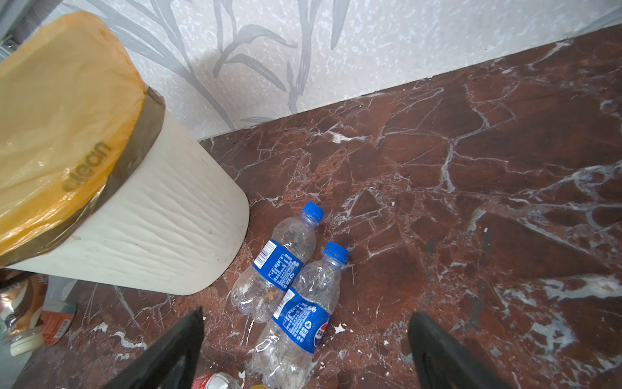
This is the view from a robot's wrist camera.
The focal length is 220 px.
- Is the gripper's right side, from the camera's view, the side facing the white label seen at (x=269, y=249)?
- No
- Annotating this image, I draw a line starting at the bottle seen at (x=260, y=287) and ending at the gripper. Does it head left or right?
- Right
